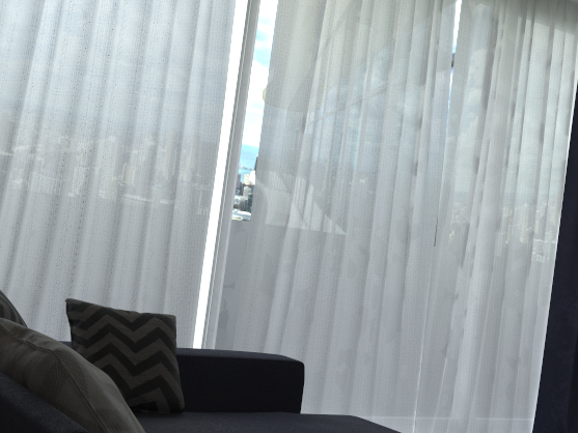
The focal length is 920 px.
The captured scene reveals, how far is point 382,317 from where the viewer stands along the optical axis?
4.66 metres

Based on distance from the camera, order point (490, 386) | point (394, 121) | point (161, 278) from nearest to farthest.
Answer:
point (161, 278), point (394, 121), point (490, 386)

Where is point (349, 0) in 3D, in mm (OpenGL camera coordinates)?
(296, 1064, -4451)

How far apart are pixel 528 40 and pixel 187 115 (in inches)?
84.0

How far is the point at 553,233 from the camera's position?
526 cm

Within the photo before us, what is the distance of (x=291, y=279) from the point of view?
4318mm

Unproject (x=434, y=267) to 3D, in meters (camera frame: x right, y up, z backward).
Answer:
(0.76, -0.27, -4.79)

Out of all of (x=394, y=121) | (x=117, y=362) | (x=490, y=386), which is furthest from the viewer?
(x=490, y=386)

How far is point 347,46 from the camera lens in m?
4.43

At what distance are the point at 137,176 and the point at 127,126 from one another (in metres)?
0.23

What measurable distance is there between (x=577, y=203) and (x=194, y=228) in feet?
8.03

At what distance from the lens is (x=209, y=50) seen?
414cm

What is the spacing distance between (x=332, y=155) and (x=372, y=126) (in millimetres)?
300

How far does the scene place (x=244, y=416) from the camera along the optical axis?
3.30 meters

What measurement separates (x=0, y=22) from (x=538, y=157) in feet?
9.79

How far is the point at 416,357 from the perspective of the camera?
4.75 m

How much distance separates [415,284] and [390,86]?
103cm

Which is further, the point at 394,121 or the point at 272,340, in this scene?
the point at 394,121

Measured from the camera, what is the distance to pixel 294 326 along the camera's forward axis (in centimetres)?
438

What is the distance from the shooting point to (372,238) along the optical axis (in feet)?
14.9

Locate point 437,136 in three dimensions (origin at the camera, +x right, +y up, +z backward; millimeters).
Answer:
(778, 423, -4782)

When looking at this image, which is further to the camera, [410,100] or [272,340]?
[410,100]

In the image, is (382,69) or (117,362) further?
(382,69)
